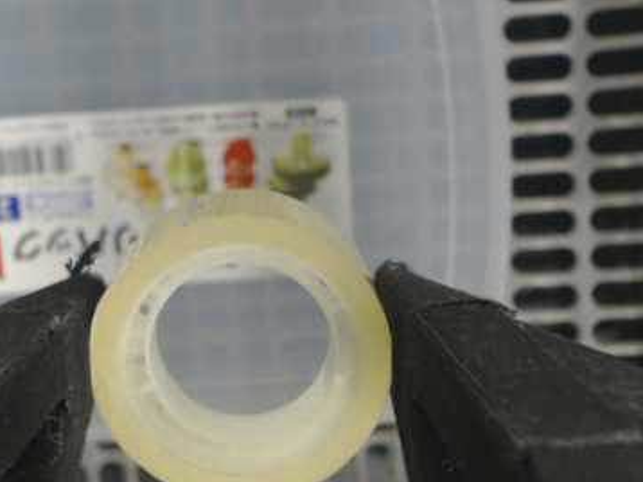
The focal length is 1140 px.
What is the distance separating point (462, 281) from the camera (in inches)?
13.80

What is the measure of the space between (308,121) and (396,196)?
1.37 inches

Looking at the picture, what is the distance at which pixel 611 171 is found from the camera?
1.417 feet

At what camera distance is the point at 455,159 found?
0.343 m

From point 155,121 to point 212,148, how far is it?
0.061 ft

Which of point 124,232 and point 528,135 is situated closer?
point 124,232

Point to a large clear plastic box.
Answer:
(160, 24)

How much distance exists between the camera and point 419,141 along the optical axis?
342 mm

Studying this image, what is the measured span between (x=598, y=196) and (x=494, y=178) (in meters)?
0.099

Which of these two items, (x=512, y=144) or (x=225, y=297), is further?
(x=512, y=144)

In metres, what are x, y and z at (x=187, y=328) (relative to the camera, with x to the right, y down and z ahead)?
(-0.041, 0.027, 0.350)

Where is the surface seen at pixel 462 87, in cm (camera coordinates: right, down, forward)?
(4.1, -4.5, 33.9)

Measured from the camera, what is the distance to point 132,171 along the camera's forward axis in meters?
0.338

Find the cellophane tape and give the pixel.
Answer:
(243, 468)

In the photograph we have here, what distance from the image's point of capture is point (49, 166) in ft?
1.102

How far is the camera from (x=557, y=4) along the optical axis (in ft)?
1.358

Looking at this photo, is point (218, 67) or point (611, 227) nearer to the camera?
point (218, 67)

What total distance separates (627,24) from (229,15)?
16.5cm

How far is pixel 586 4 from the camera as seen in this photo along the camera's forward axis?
414mm
